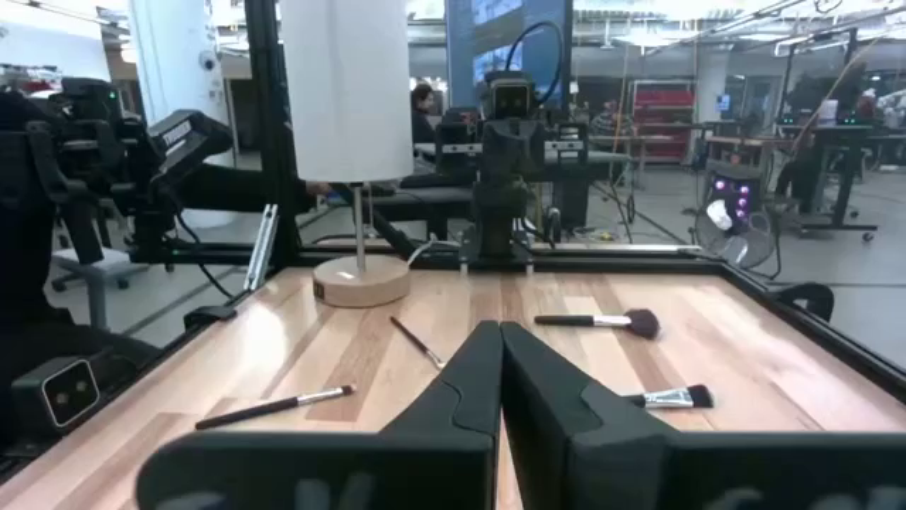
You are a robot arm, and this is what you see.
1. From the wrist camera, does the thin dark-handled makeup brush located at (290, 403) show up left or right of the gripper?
left
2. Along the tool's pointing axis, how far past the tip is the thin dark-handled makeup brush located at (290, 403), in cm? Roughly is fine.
~24 cm
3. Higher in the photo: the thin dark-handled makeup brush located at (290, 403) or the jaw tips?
the jaw tips
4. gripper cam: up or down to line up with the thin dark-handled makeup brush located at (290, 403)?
down
